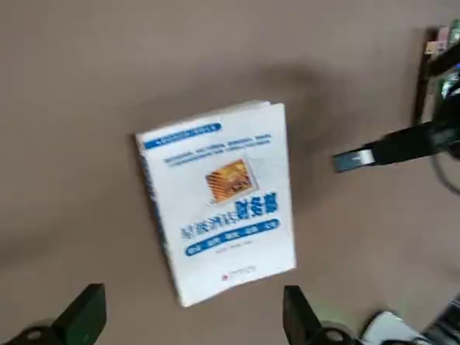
how far should the hand go to the side and up or down to be in front of the book at (216, 165)
[a] right: 0.4 inches / up: 2.2 inches
[b] right: 0.4 inches / down: 2.2 inches
a

How far ahead of your fingertips is the book at (216, 165), counting only the way the gripper faces?
[a] 8.2 inches
[b] 17.9 inches
a

